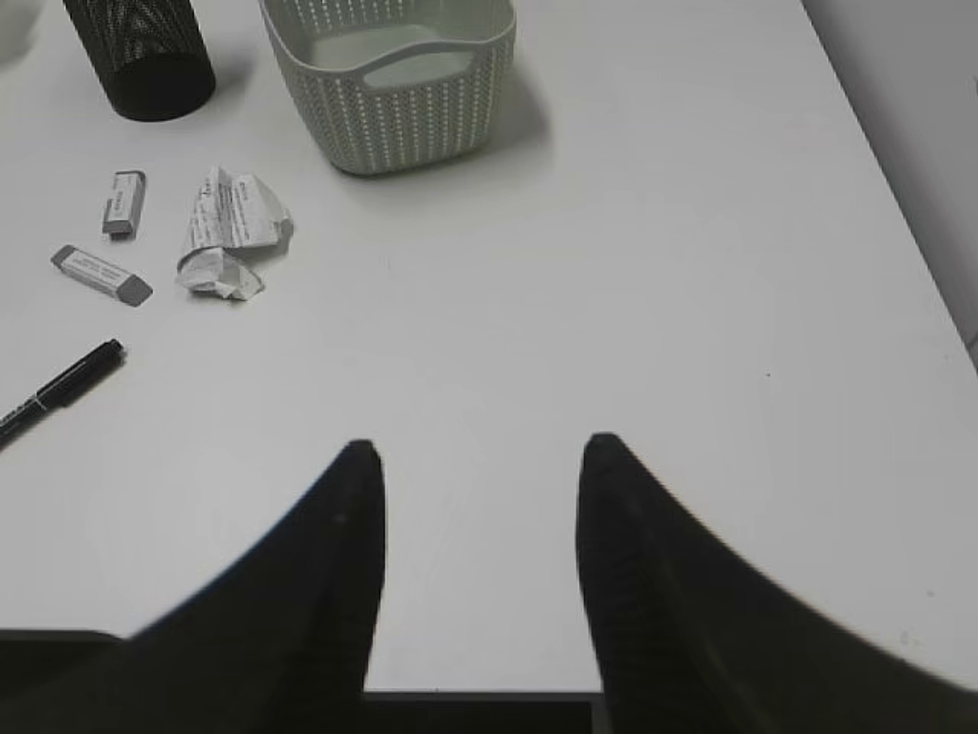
> How far past the fingertips, in the pointing direction, is the basket @ (x=395, y=80)?
A) 406mm
B) 784mm
C) 210mm
D) 1514mm
A
> Relative to where the hand is now, is the black pen @ (x=72, y=383) left or right?
A) left
B) right
A
> Where do I need to move, side to side and up and down, to be pointing at the basket @ (x=395, y=80)?
A) right by 49mm, up by 25mm
B) left by 49mm, down by 25mm
C) right by 49mm, down by 25mm
D) left by 49mm, up by 25mm
D
> In the left-right direction, how far is the white printed scrap @ (x=239, y=217) from the fingers?
A) right by 140mm
B) left by 140mm
B
> Tell me the along-axis distance from the gripper's tips to the black pen @ (x=72, y=383).
A) 124mm
B) 258mm
B
